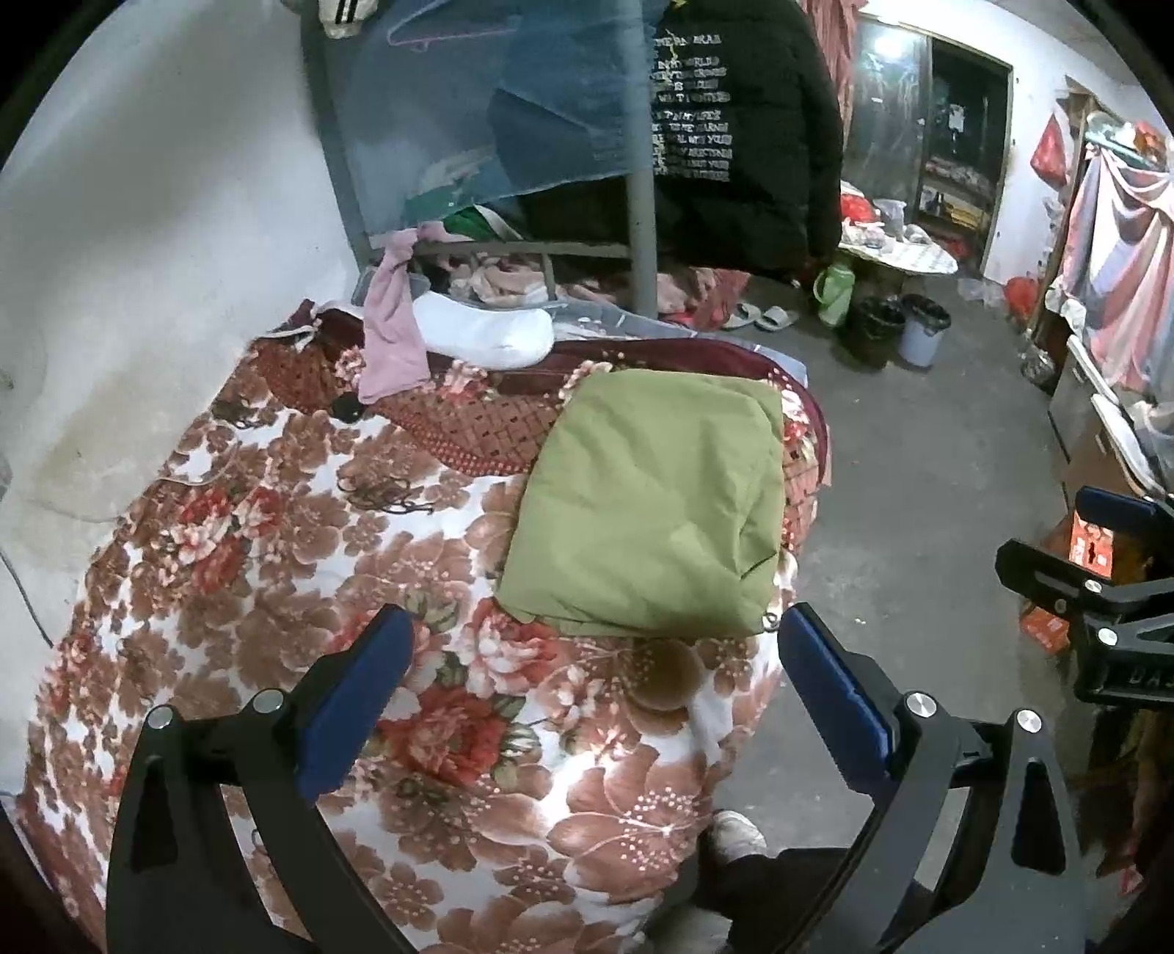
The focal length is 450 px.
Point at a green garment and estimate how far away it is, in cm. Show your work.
Pixel: (654, 505)
Opposite edges: (521, 498), (784, 512)
Apparent span = sqrt((784 - 521)**2 + (512 - 498)**2) = 263 px
Real span ~ 32.2 cm
Distance = focal length * real span / apparent span = 450 * 32.2 / 263 = 55.1 cm
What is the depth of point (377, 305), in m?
0.923
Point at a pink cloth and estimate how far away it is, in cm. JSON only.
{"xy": [392, 332], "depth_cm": 92.4}
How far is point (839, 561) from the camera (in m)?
1.156
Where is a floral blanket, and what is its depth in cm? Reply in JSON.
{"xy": [294, 557], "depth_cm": 62.8}
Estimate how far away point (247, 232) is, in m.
0.734
